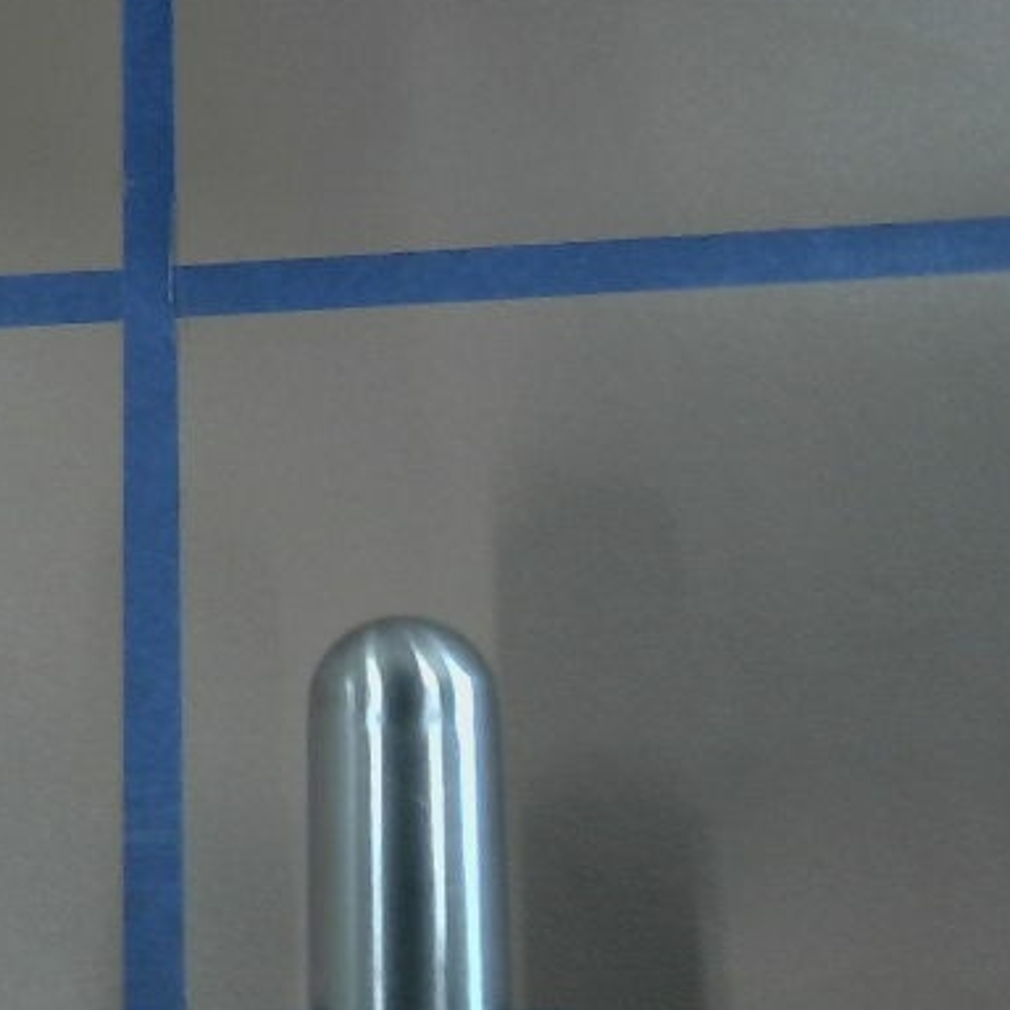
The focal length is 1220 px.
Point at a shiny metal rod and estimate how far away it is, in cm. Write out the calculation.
Position in the image: (408, 837)
Opposite edges: (311, 836), (501, 836)
Size in the image = 501 - 311 = 190 px
True size: about 2.3 cm
Depth = focal length * true size / size in the image = 1220 * 2.3 / 190 = 14.8 cm
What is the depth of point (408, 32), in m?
0.226
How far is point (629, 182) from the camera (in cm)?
21.7
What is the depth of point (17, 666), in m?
0.206
